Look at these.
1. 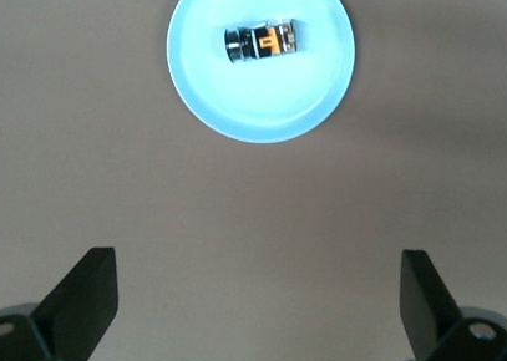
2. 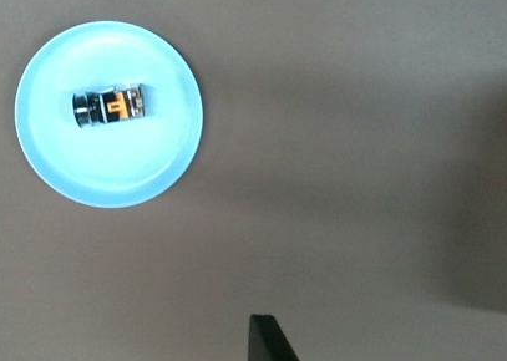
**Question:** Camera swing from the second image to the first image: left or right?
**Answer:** left

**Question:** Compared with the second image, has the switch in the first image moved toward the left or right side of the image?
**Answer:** right

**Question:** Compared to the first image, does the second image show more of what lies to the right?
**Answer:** yes

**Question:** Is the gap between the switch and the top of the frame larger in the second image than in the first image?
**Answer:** yes

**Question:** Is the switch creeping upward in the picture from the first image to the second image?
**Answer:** no

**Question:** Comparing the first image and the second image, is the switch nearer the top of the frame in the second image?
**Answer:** no

